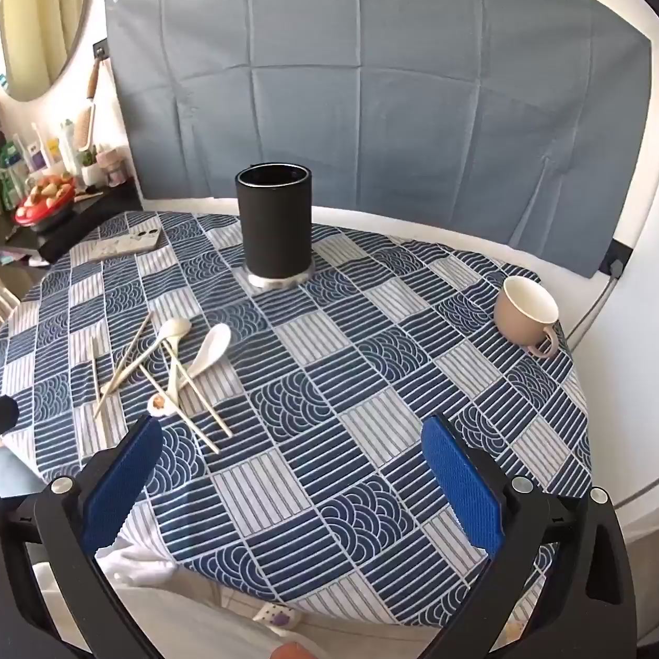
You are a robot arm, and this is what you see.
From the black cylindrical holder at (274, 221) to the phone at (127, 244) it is 36 cm.
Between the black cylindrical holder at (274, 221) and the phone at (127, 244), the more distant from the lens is the phone.
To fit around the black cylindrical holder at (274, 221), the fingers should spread 10 cm.
